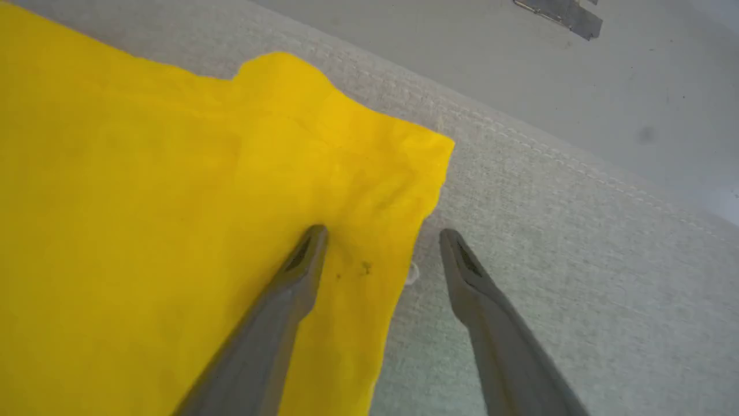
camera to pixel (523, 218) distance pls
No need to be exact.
about 12 cm
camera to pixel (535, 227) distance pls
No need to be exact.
about 12 cm
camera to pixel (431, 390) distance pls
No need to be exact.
about 12 cm
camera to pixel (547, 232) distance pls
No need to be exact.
about 13 cm
